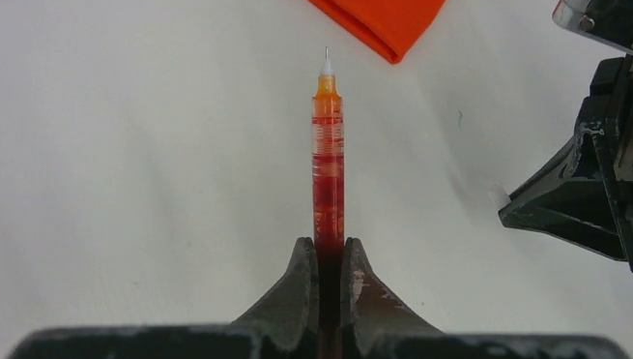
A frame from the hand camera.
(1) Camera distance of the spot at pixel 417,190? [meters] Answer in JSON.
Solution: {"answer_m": 0.352}
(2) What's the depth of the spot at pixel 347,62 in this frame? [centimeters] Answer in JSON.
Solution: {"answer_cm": 37.1}
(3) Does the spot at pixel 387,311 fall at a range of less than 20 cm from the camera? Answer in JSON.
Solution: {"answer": true}
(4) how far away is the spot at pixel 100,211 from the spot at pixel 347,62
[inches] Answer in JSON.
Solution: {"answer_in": 9.0}
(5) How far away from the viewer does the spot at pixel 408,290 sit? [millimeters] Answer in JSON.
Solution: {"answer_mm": 327}
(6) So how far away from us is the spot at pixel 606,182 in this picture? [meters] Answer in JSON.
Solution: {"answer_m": 0.186}
